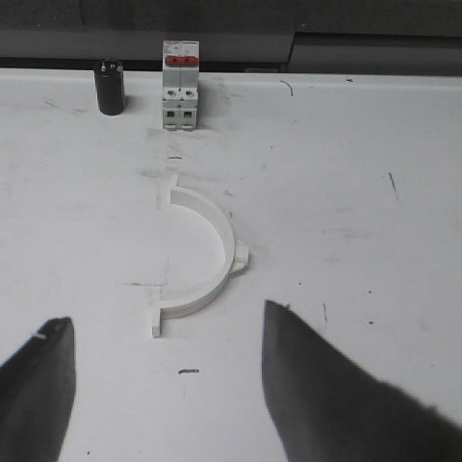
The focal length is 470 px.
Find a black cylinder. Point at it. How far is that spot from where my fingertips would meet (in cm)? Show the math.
Where the fingertips would meet: pixel (174, 349), depth ≈ 11.7 cm
Black cylinder: pixel (109, 69), depth ≈ 47.5 cm
Ahead = object depth − fingertip depth = 47.5 − 11.7 = 35.8 cm
Right of the fingertips ≈ -5.6 cm
Down from the fingertips ≈ -18.2 cm
Total distance = √(ahead² + right² + down²) = √(35.8² + (-5.6)² + (-18.2)²) = 40.5 cm
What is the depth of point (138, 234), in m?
0.42
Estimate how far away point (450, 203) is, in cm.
44.0
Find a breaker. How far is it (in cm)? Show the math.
Pixel: (181, 55)
Edges: (180, 40), (180, 128)
Apparent span = 128 − 40 = 88 px
Actual span ≈ 8.5 cm
Depth = focal length × actual span ÷ apparent span = 470 × 8.5 ÷ 88 = 45.4 cm
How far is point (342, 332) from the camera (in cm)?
36.9
